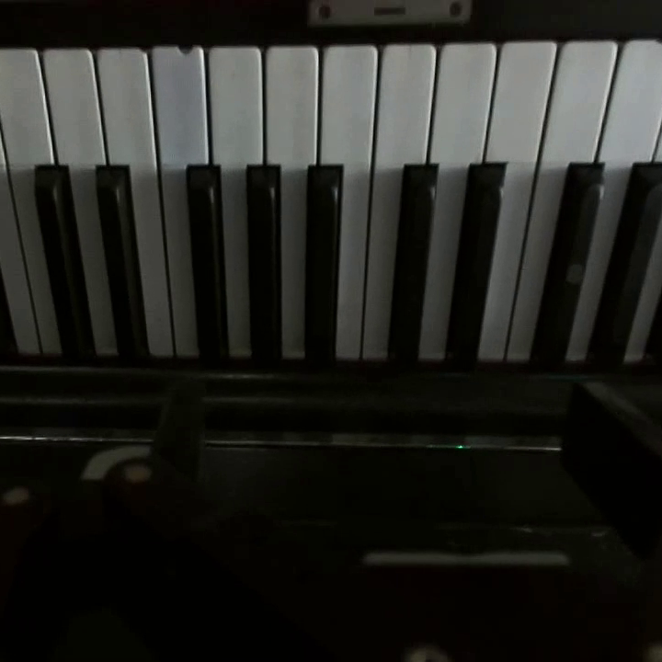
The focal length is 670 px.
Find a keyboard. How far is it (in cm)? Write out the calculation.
Position in the image: (459, 203)
Edges: (249, 45), (249, 364)
Size in pixels = 364 - 45 = 319 px
Real size ≈ 15.0 cm
Depth = focal length · real size / size in pixels = 670 · 15.0 / 319 = 31.5 cm
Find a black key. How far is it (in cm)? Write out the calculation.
Position in the image: (643, 205)
Edges: (603, 366), (653, 163)
Size in pixels = √((653 - 603)² + (366 - 163)²) = 209 px
Real size ≈ 9.6 cm
Depth = focal length · real size / size in pixels = 670 · 9.6 / 209 = 30.8 cm
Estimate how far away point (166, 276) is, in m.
0.328
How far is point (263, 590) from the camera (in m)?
0.082
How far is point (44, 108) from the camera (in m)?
0.296
